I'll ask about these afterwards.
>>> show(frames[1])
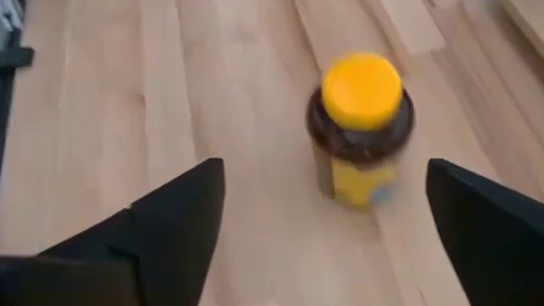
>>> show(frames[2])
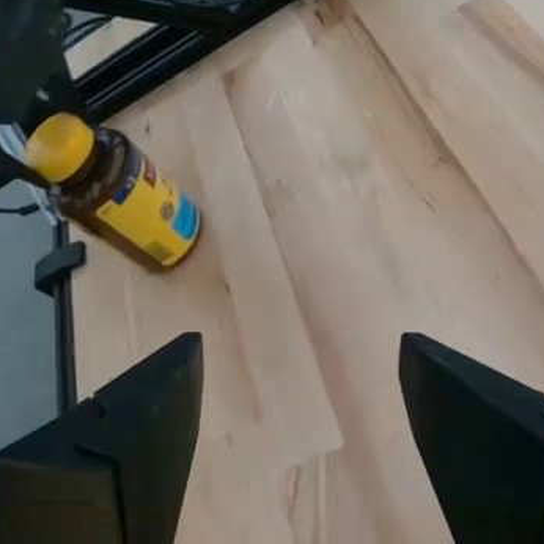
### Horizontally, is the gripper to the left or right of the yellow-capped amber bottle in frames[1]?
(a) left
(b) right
(a) left

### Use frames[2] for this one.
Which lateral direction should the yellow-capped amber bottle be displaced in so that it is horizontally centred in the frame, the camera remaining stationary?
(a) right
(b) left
(a) right

